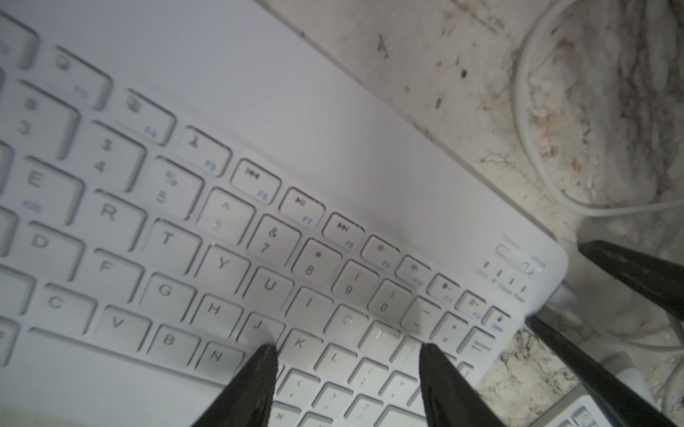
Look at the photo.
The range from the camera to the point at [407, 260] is 0.089 metres.
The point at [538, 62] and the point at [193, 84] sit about 0.111 metres from each other.
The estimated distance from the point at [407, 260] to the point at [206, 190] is 0.071 metres.
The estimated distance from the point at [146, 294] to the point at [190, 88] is 0.062 metres.
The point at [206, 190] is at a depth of 0.074 metres.
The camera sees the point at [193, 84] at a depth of 0.067 metres.
